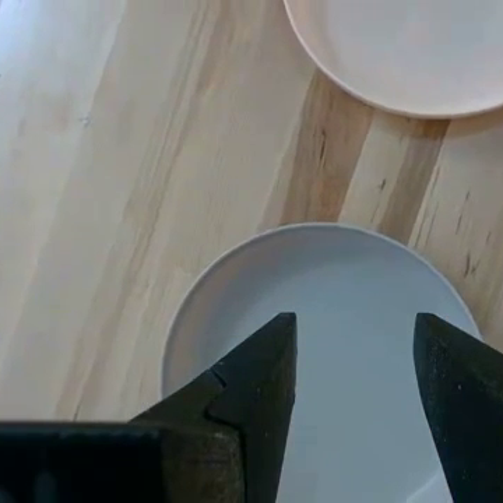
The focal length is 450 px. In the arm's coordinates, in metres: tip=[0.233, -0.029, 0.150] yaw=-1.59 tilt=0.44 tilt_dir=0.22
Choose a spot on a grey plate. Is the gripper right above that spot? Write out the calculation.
Grey plate: at (327, 271)
Spot straight below the gripper: (369, 309)
Error right in the image ≈ -0.024 m
Error up in the image ≈ 0.023 m
Image right, in the arm's axes = (cos(yaw), sin(yaw)) = (cos(-1.59), sin(-1.59)) = (-0.019, -1.000)
Image up, in the arm's axes = (-sin(yaw), cos(yaw)) = (1.000, -0.019)
Move = error right * image right + error up * image up = -0.024 * (-0.019, -1.000) + 0.023 * (1.000, -0.019) = (0.023, 0.024) m
Target = tip + move = (0.233, -0.029) + (0.023, 0.024) = (0.256, -0.005) m
Length of the move = sqrt(0.023^2 + 0.024^2) = 0.033 m
Lined up (within 0.02 m)? 0.033 >= 0.02, so no
